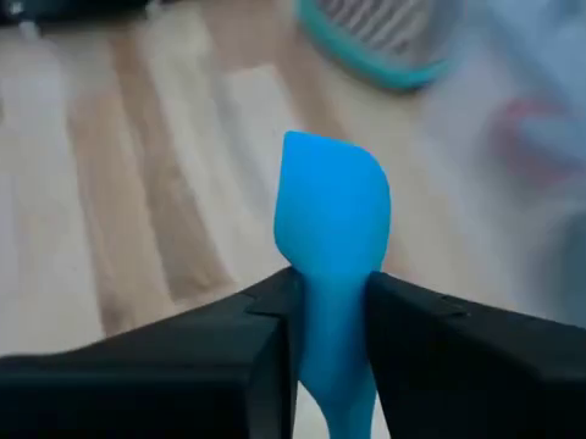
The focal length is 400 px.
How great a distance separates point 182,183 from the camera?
291 mm

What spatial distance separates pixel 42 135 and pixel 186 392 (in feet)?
1.091

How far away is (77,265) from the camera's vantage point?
0.845 ft

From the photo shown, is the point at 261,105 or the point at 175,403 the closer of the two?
the point at 175,403

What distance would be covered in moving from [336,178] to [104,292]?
0.211 meters

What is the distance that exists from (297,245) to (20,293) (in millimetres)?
232

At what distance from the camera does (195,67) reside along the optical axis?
1.130 feet

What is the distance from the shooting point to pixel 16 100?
31.3 cm

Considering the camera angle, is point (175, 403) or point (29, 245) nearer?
point (175, 403)

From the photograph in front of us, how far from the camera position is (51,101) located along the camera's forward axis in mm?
315

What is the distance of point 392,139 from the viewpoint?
0.327 m

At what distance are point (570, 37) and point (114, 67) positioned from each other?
16.17 inches

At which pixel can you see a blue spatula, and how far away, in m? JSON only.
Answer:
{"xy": [331, 200], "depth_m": 0.096}

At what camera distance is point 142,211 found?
27.9cm

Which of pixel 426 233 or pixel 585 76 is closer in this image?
pixel 426 233

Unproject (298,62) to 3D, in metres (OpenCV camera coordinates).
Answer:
(0.005, -0.141, 0.357)

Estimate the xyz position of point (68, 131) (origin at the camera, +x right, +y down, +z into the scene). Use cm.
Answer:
(-17.3, -6.8, 30.4)

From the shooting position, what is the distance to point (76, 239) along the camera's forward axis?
265mm
